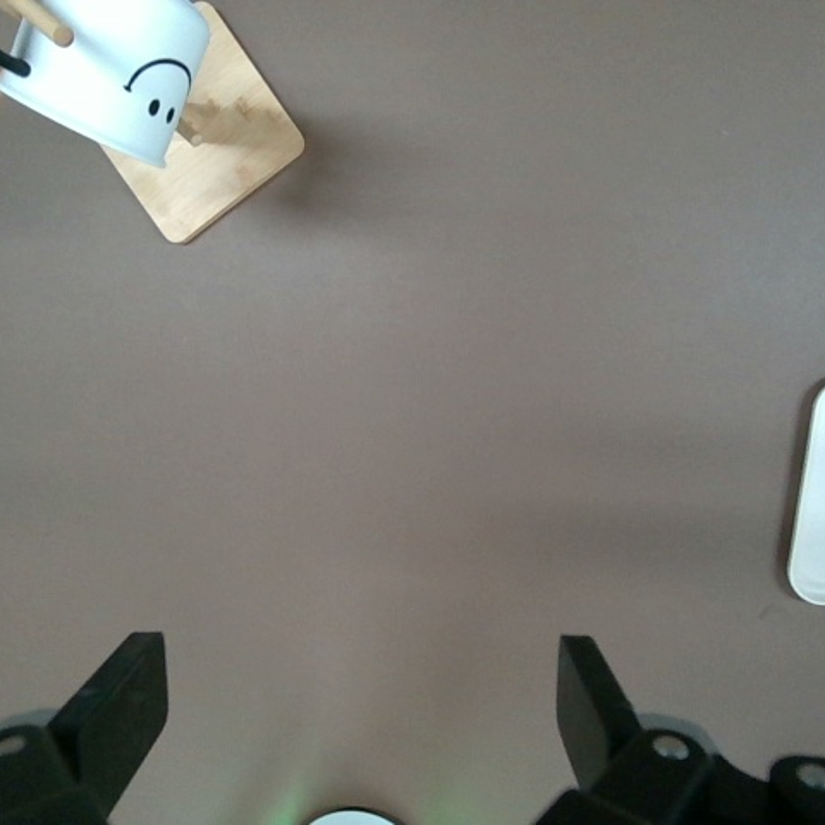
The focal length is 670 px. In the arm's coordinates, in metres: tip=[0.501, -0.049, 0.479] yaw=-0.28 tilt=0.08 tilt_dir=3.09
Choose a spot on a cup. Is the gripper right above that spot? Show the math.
Cup: pixel (109, 78)
Going straight down, the gripper lands at: (431, 431)
Error right in the image ≈ -0.149 m
Error up in the image ≈ 0.216 m
Image right, in the arm's axes = (cos(yaw), sin(yaw)) = (cos(-0.28), sin(-0.28)) = (0.961, -0.276)
Image up, in the arm's axes = (-sin(yaw), cos(yaw)) = (0.276, 0.961)
Move = error right × image right + error up × image up = -0.149 × (0.961, -0.276) + 0.216 × (0.276, 0.961) = (-0.084, 0.249) m
Goal = tip + move = (0.501, -0.049) + (-0.084, 0.249) = (0.417, 0.200) m
Distance to move = √((-0.084)² + 0.249²) = 0.263 m
Lined up (within 0.02 m)? 0.263 ≥ 0.02, so no
